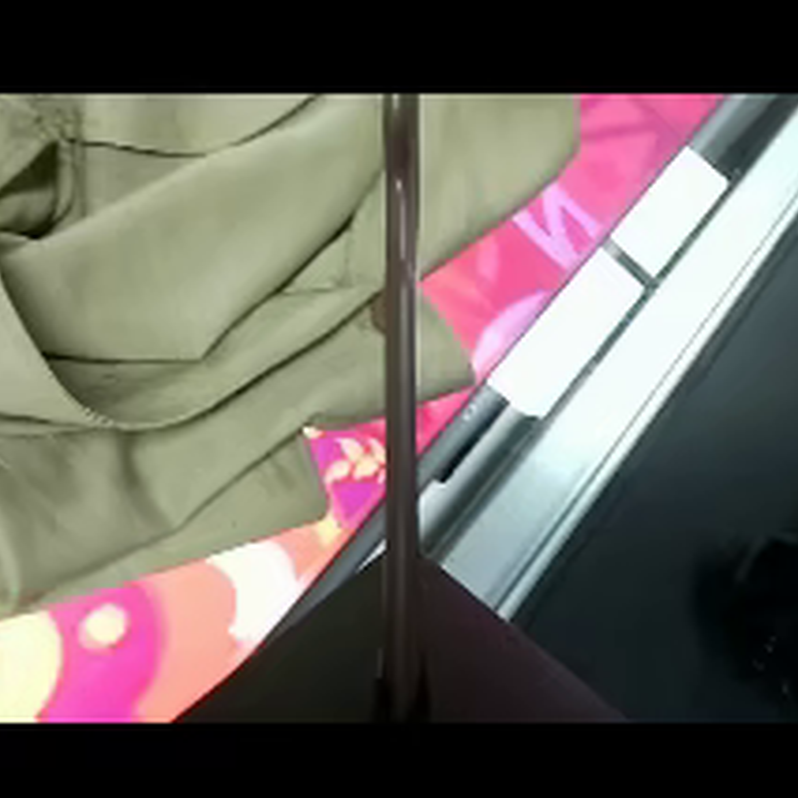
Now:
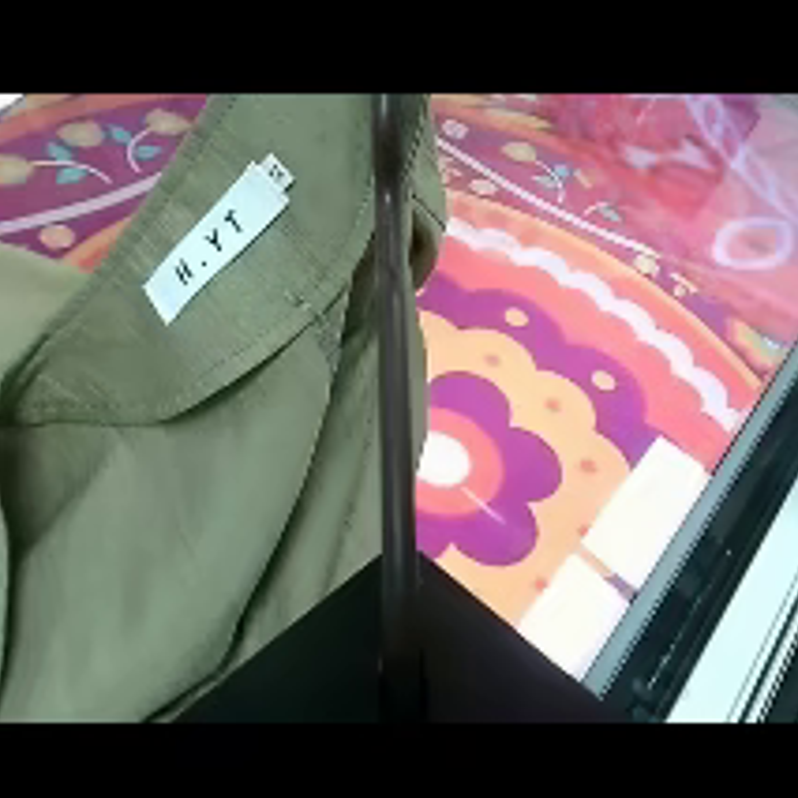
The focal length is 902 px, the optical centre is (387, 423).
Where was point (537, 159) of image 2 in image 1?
out of view
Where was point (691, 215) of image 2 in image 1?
out of view
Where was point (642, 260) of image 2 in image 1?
out of view
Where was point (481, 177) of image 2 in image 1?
out of view
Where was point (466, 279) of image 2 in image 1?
out of view
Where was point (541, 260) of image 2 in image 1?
out of view
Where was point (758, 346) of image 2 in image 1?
out of view
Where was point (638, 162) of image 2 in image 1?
out of view
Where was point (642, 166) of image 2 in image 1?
out of view
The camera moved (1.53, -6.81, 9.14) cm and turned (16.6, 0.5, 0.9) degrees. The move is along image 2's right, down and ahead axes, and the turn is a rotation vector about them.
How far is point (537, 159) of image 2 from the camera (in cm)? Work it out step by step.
In image 1: out of view, so can't triangulate
Depth by eye ≈ 66.2 cm
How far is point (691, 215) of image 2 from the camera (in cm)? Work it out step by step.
In image 1: out of view, so can't triangulate
Depth by eye ≈ 67.3 cm
